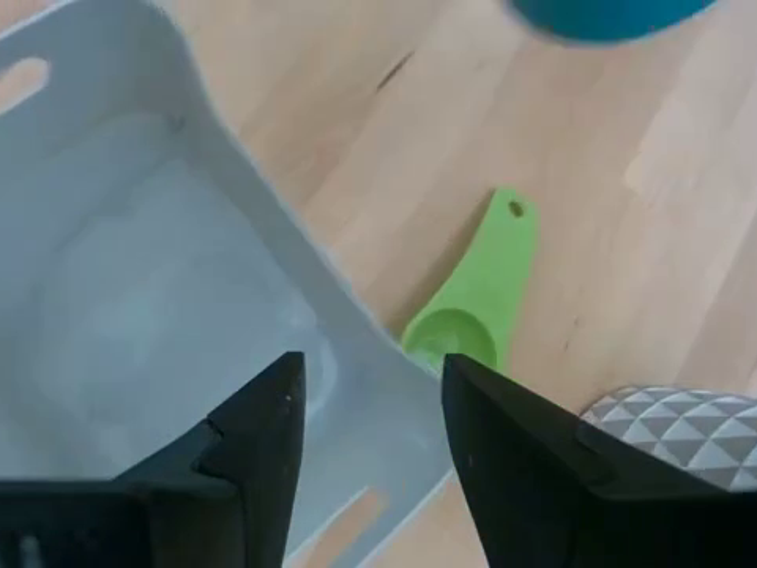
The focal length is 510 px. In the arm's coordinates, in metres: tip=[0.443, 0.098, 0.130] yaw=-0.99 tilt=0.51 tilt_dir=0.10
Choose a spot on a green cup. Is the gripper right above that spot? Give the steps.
Green cup: at (469, 308)
Spot straight below the gripper: (277, 348)
Offset right in the picture: about 0.086 m
Offset up in the picture: about 0.018 m
Picture right, in the arm's axes = (cos(yaw), sin(yaw)) = (cos(-0.99), sin(-0.99)) = (0.549, -0.836)
Picture up, in the arm's axes = (-sin(yaw), cos(yaw)) = (0.836, 0.549)
Move = offset right * picture right + offset up * picture up = 0.086 * (0.549, -0.836) + 0.018 * (0.836, 0.549) = (0.062, -0.062) m
Goal = tip + move = (0.443, 0.098) + (0.062, -0.062) = (0.505, 0.036) m
Length of the move = sqrt(0.062^2 + (-0.062)^2) = 0.088 m
Lined up (within 0.02 m)? 0.088 >= 0.02, so no
